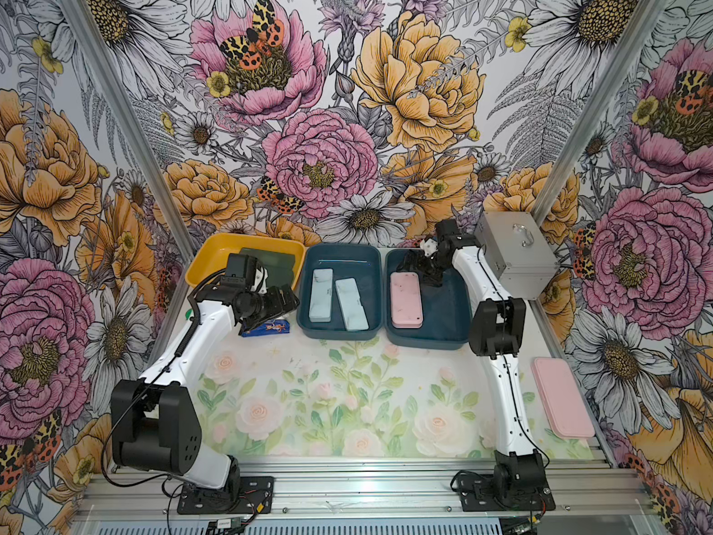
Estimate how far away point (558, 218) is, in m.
1.06
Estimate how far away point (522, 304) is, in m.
0.70
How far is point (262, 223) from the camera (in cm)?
118.5
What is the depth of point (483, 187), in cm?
108.4
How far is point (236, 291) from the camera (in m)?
0.62
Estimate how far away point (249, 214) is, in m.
1.16
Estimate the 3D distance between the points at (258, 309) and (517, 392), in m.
0.56
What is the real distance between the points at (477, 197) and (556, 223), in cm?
24.8
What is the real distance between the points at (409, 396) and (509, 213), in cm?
69.6
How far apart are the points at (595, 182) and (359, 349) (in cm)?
77.1
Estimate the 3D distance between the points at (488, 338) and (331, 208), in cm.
64.9
